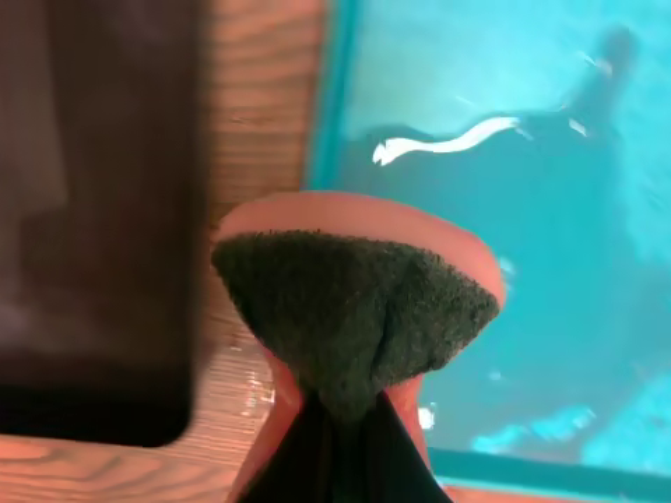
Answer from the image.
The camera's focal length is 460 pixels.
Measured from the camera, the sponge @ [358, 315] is 0.088 m away.
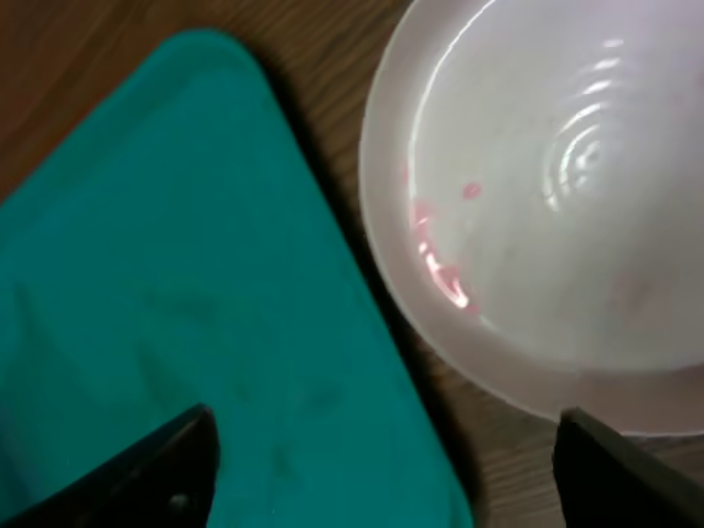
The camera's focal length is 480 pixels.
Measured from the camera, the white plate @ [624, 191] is 0.172 m away.
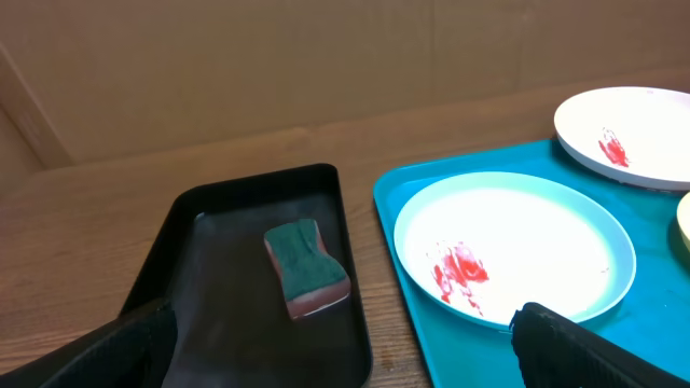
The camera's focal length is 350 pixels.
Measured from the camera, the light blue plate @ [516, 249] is 0.309 m away.
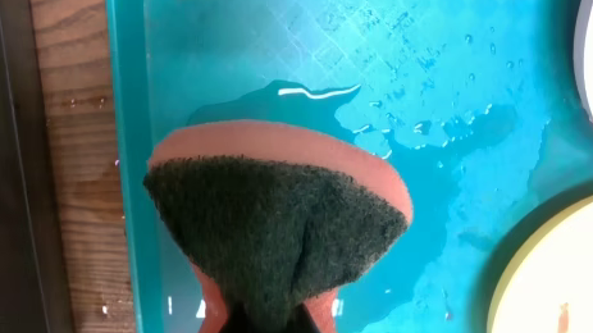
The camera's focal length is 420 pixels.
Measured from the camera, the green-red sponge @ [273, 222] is 0.084 m away.
